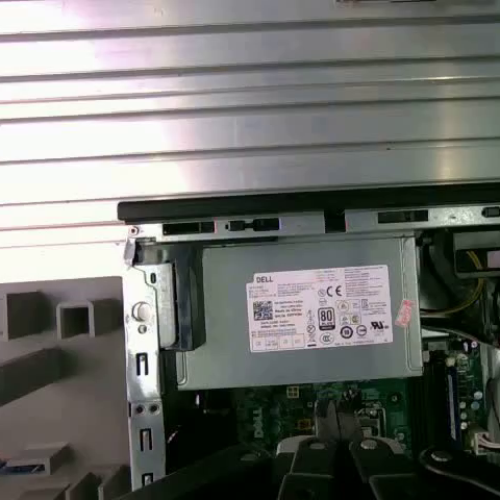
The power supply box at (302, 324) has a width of eight centimetres.
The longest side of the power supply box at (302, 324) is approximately twelve centimetres.
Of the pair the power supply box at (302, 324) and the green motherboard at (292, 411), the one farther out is the green motherboard.
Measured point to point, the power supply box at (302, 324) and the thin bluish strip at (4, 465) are thirty-two centimetres apart.
